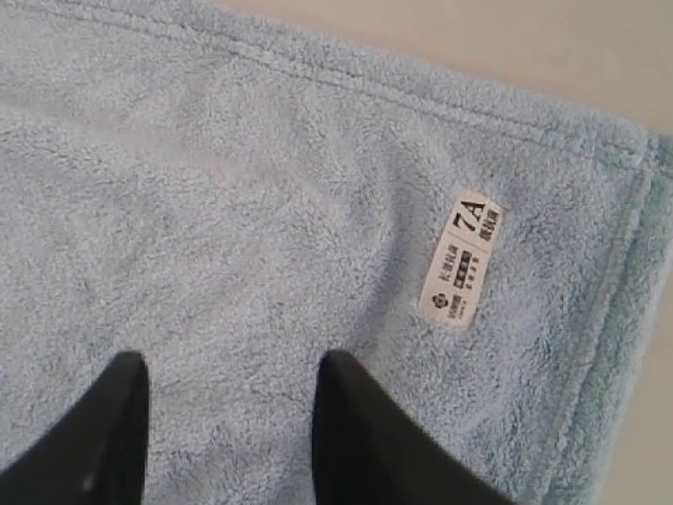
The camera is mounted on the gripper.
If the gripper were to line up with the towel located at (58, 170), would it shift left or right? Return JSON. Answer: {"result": "left"}
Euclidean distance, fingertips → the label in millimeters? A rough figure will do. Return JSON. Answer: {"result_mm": 165}
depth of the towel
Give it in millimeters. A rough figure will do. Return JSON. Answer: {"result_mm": 297}
